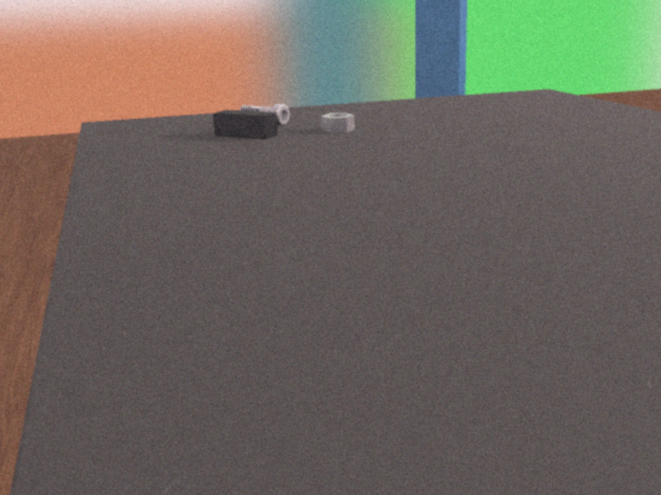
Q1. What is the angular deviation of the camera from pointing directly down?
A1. 70 deg

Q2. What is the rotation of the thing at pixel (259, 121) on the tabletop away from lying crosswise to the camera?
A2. 26 deg

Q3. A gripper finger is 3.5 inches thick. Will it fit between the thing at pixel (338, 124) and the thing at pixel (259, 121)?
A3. No

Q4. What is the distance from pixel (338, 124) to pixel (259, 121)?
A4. 3.4 inches

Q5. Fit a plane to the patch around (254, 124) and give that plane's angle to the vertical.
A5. 0 deg

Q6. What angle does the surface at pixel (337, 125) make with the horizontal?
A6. 90 deg

